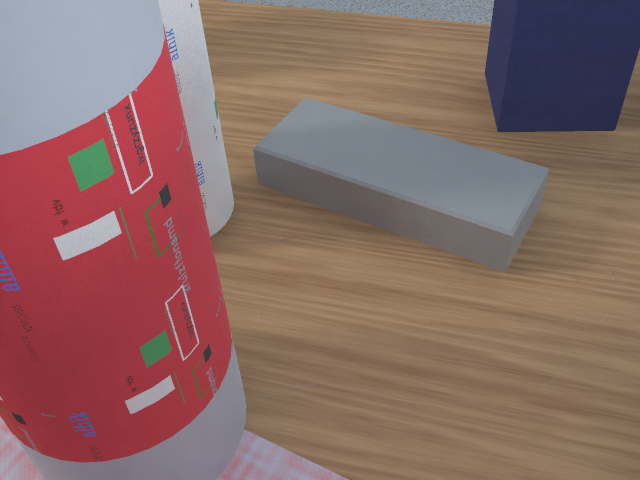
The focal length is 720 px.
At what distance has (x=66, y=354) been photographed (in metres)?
0.172

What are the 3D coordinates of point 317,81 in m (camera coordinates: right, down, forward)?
(-0.001, -0.093, 0.418)

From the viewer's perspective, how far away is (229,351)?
22.9 cm

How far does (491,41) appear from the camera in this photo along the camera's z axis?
1.285 ft

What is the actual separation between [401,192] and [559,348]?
0.091 m

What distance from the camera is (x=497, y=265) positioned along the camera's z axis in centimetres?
30.4

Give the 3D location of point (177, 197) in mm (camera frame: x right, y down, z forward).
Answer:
(-34, -10, 171)

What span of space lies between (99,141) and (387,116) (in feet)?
0.873

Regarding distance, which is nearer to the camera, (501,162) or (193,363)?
(193,363)

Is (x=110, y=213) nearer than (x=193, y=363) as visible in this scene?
Yes

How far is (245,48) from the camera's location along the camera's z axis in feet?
1.473

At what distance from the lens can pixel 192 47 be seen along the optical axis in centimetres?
26.6

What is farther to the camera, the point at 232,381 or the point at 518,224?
the point at 518,224

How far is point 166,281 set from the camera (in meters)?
0.177

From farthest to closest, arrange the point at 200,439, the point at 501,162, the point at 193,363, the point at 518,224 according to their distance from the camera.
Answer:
the point at 501,162, the point at 518,224, the point at 200,439, the point at 193,363

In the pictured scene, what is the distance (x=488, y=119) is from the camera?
0.384 m

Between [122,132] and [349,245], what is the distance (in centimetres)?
18.6

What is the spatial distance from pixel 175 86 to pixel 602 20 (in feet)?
0.782

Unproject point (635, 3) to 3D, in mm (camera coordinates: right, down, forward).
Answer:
(142, -106, 322)

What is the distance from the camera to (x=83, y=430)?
0.641ft

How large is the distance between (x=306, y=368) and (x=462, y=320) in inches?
2.61

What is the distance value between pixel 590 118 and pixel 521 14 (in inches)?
2.86

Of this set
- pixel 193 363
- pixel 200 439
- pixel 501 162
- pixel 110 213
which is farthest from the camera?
pixel 501 162
